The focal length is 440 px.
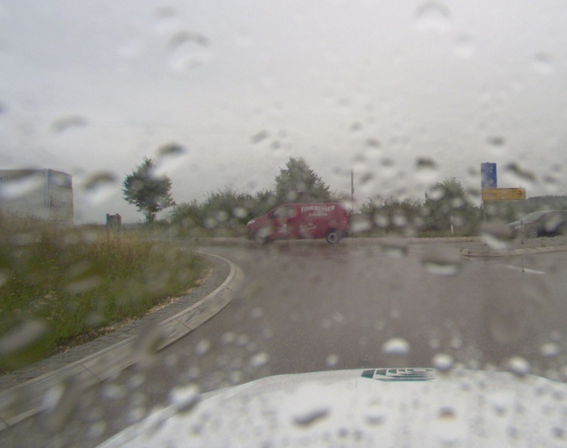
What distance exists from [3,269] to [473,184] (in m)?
13.1

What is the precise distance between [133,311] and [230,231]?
22726 mm

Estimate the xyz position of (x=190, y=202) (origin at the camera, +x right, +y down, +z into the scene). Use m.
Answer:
(-6.46, -1.62, 35.19)

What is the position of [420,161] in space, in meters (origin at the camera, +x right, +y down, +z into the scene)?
(5.05, -2.28, 15.42)

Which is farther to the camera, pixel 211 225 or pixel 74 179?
pixel 211 225

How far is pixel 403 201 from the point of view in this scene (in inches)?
1580

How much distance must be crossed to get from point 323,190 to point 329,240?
9194mm

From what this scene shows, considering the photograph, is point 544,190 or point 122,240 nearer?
point 122,240

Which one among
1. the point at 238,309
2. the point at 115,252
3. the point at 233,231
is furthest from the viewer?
the point at 233,231

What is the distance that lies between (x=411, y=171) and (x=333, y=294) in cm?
920

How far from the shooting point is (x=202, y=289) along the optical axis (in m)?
8.03

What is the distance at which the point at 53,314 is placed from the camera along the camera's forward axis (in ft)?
20.2

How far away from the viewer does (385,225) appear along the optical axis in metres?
30.6

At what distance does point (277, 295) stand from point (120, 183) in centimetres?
3210

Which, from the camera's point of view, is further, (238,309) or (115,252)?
(115,252)

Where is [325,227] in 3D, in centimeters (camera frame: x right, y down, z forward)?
(201, 17, 2026)

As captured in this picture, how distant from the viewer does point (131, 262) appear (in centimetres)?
993

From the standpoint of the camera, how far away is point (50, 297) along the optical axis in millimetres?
6555

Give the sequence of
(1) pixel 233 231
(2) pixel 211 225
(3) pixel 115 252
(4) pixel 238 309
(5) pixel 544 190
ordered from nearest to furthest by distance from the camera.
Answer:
(4) pixel 238 309, (3) pixel 115 252, (5) pixel 544 190, (1) pixel 233 231, (2) pixel 211 225

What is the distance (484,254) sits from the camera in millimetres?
12663

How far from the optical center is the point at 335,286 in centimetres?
850

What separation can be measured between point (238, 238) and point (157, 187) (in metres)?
14.6

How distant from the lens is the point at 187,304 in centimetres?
689
